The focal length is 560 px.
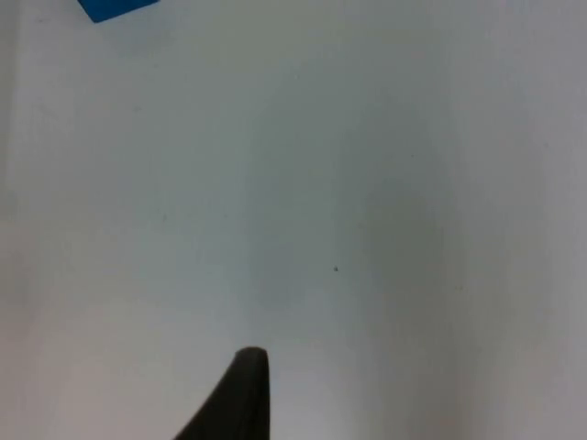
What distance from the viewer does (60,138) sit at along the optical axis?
1.219 feet

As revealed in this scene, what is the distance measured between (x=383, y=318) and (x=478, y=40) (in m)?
0.19

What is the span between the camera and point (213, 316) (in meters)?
0.34

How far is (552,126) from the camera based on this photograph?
34.3cm

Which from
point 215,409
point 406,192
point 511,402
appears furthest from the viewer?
point 406,192

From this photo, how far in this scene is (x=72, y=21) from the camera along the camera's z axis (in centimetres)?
38.9

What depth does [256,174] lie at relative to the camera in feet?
1.16

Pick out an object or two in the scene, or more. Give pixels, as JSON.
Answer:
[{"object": "block", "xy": [117, 8]}]

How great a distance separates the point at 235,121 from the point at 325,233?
3.73 inches

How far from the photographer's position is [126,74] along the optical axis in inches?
14.84

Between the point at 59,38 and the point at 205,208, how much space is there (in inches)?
6.39

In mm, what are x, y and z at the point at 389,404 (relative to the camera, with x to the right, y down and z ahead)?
(55, 96, 319)

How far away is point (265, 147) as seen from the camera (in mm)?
358

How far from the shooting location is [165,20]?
382 mm

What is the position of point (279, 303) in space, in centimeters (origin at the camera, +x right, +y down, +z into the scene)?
(-0.8, 4.1, 33.7)

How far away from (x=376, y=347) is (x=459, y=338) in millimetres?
48

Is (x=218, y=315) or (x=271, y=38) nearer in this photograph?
(x=218, y=315)

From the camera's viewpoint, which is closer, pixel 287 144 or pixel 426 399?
pixel 426 399
